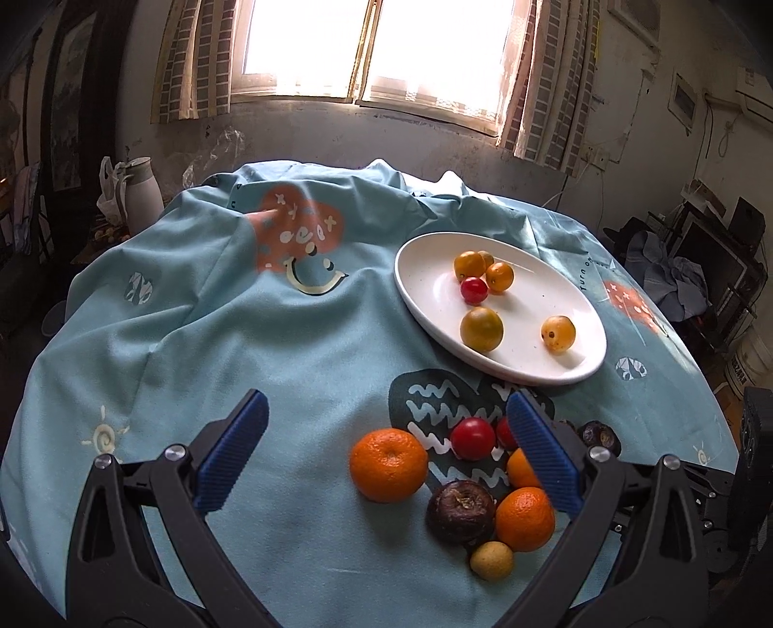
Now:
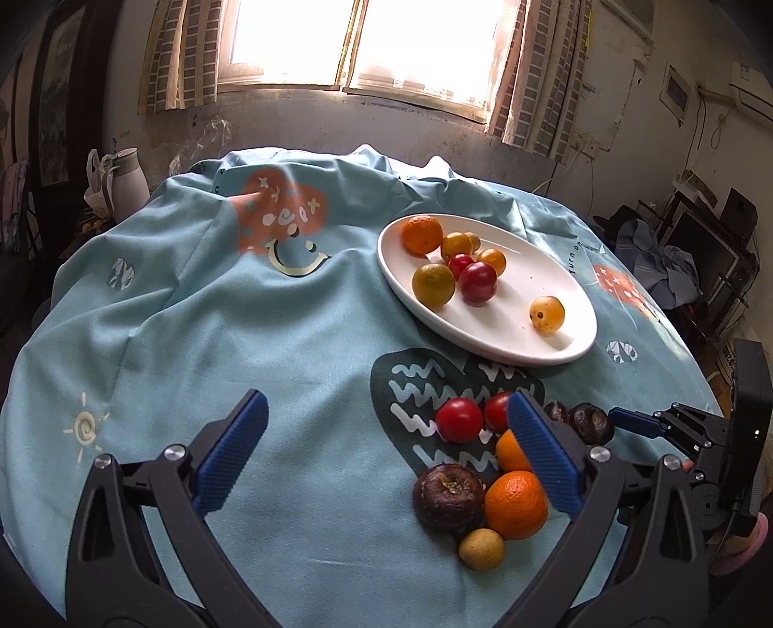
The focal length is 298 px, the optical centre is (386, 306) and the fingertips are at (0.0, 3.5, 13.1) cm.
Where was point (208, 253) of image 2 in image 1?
[227, 270]
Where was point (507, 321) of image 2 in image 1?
[519, 340]
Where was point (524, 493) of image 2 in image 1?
[533, 508]
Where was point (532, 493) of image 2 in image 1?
[541, 508]
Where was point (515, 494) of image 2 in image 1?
[524, 510]
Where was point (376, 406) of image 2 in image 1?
[393, 424]
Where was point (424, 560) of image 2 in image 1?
[437, 569]
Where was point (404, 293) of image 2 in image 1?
[420, 313]
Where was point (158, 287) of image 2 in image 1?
[177, 303]
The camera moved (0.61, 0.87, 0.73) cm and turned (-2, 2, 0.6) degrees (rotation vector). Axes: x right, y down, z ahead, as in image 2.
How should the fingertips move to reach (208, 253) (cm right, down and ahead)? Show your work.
Same point in image 1: (227, 270)
Lens distortion: too large to triangulate
Depth ≈ 23.7 cm
Right of the camera ≈ -16.4 cm
Down from the camera ≈ -4.9 cm
Offset = (right, down, depth) − fingertips = (-16.4, -4.9, 23.7) − (0.0, 3.5, 13.1) = (-16.4, -8.4, 10.6) cm
Would the fingertips close on that exact spot? no
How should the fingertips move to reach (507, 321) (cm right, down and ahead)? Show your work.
Same point in image 1: (519, 340)
Lens distortion: small
Corrected for the turn = (519, 340) rotated by (2, -2, -0.6) degrees = (507, 328)
Disparity in y = 328 − 321 = 7 px, too small to triangulate
Depth ≈ 28.1 cm
Right of the camera ≈ 12.1 cm
Down from the camera ≈ 1.5 cm
Offset = (right, down, depth) − fingertips = (12.1, 1.5, 28.1) − (0.0, 3.5, 13.1) = (12.1, -2.0, 15.0) cm
Would the fingertips close on that exact spot? no
